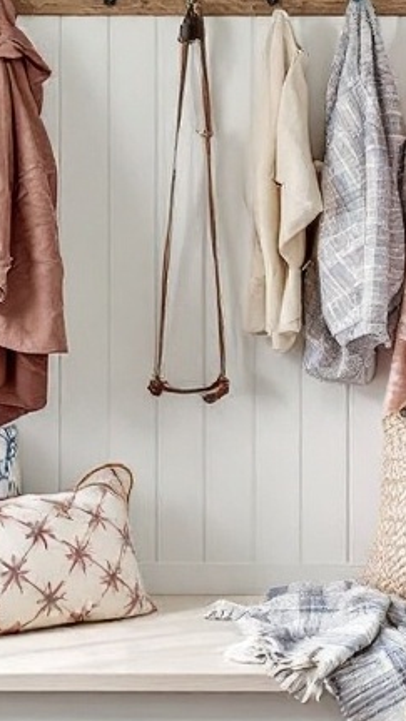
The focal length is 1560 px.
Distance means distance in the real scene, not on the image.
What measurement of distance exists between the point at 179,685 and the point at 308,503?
0.65m

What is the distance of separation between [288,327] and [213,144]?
1.31 feet

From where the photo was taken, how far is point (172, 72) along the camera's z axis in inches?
117

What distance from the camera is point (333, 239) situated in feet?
9.42

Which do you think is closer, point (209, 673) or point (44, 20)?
point (209, 673)

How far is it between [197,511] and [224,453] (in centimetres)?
12

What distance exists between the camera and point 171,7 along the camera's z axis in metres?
2.96

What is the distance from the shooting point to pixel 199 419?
304 centimetres

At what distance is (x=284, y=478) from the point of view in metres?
3.05

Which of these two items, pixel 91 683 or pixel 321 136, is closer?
pixel 91 683

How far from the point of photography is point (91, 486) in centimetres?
282

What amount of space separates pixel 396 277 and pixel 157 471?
1.97 feet

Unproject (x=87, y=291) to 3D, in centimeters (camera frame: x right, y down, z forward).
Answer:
(-22, -13, 301)

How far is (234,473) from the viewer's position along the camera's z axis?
3.05 meters

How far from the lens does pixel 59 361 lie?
3015mm

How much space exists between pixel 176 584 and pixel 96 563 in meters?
0.35

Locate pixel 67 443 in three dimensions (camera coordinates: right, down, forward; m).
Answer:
(-0.26, 0.16, 3.03)

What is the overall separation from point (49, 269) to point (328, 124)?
591 mm

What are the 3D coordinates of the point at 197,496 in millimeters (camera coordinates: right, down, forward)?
(-10, 263, 3044)

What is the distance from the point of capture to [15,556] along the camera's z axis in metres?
2.66

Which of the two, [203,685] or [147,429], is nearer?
[203,685]
